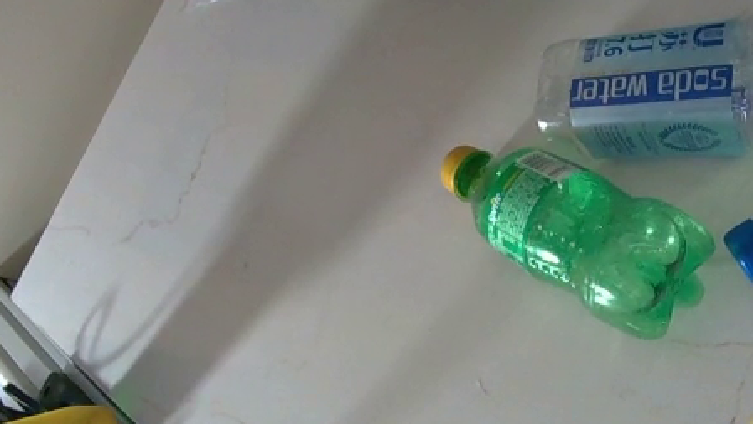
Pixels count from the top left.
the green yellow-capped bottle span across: 5.7 centimetres
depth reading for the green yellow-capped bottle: 29.9 centimetres
